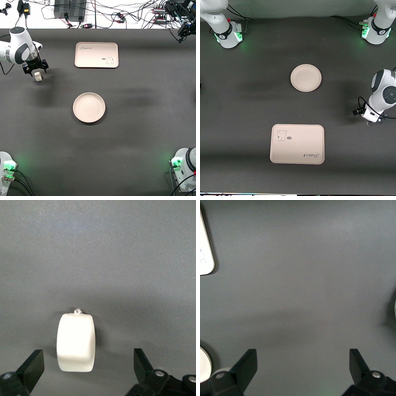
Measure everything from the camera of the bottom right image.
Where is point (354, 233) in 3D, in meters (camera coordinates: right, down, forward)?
(0.166, -0.191, 0.455)

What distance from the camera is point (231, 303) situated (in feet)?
1.798

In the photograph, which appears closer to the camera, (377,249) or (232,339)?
(377,249)

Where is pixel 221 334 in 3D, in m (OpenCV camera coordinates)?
(-0.271, 0.130, 0.580)

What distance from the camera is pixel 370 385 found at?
3.55 inches

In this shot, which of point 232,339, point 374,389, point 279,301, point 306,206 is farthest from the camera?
point 232,339

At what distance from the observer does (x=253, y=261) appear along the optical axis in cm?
50.8

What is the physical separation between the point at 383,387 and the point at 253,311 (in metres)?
0.498

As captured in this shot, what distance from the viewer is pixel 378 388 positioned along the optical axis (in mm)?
88

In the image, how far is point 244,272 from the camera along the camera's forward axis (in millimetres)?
518

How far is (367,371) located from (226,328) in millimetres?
554

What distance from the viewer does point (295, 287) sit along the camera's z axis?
1.677 ft

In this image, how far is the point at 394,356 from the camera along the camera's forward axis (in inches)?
20.76

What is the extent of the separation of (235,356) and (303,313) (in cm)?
30.3

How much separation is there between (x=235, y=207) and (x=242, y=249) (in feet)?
0.395

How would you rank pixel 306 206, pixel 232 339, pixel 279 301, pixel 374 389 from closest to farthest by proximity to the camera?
pixel 374 389 → pixel 306 206 → pixel 279 301 → pixel 232 339

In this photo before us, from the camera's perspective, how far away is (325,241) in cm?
47.0

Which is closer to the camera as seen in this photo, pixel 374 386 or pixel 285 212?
pixel 374 386

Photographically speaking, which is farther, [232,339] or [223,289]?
[232,339]

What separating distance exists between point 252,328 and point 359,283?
39.0 cm

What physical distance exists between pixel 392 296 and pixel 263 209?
478 mm

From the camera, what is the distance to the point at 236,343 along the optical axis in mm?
582

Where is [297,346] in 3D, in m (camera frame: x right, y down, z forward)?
(-0.002, 0.169, 0.558)
